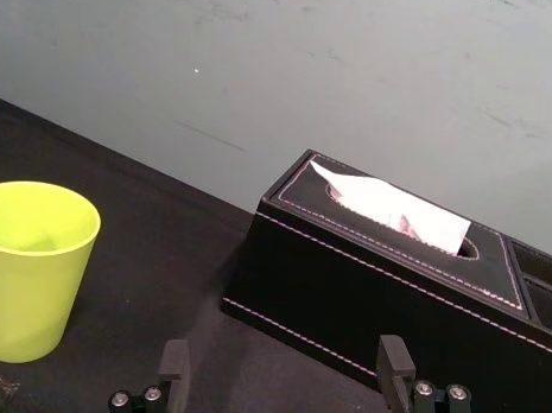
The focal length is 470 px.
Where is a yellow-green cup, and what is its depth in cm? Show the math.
Pixel: (29, 233)
Edges: (24, 182), (49, 351)
Apparent size = sqrt((49 - 24)**2 + (351 - 182)**2) = 171 px
True size ~ 9.3 cm
Distance = focal length * true size / apparent size = 470 * 9.3 / 171 = 25.6 cm
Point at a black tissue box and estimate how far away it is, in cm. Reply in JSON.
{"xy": [503, 319], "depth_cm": 26.8}
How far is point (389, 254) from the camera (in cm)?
28.3
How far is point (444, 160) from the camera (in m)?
0.643
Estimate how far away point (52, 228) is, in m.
0.259
